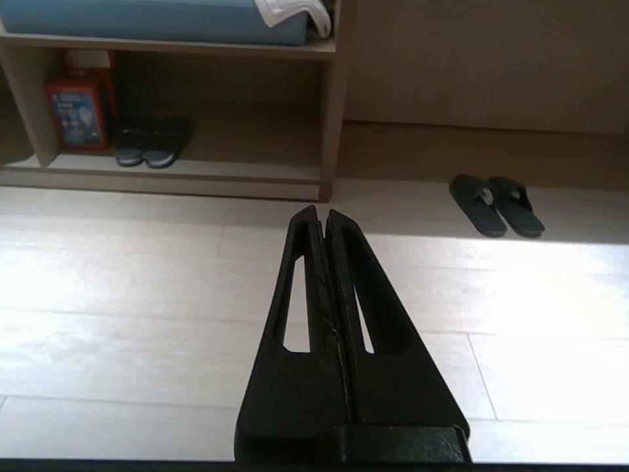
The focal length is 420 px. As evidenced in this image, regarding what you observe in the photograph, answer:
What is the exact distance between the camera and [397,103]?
160.4 centimetres

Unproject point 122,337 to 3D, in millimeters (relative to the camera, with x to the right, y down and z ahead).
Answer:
(-395, 210, 848)

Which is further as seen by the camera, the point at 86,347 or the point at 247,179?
the point at 247,179

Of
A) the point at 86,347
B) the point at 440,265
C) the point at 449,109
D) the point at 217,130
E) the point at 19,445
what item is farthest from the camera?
the point at 449,109

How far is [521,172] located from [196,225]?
1.07 m

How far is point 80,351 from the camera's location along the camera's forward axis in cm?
81.2

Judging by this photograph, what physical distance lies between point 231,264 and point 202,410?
37.3cm

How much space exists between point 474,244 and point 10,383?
43.57 inches

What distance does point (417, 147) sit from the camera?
1524 mm

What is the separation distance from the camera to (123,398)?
0.75 metres

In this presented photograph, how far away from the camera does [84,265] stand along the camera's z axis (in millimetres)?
985

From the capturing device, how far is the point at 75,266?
0.98 meters

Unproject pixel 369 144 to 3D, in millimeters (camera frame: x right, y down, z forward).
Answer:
(194, -325, 1517)

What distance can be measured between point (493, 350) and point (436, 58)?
1.05 m

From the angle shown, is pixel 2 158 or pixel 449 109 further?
pixel 449 109

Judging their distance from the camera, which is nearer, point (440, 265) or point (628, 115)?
point (440, 265)

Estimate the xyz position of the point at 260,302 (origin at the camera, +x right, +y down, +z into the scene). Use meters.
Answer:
(-0.121, 0.147, 0.938)

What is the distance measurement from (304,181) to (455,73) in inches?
29.74

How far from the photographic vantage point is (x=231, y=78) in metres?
1.49

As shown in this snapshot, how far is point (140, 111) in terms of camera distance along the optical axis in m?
1.43

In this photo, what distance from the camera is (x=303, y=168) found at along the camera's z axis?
1245mm

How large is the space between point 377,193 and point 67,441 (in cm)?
99.2

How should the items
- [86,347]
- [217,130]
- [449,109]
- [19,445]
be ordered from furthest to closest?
[449,109], [217,130], [86,347], [19,445]
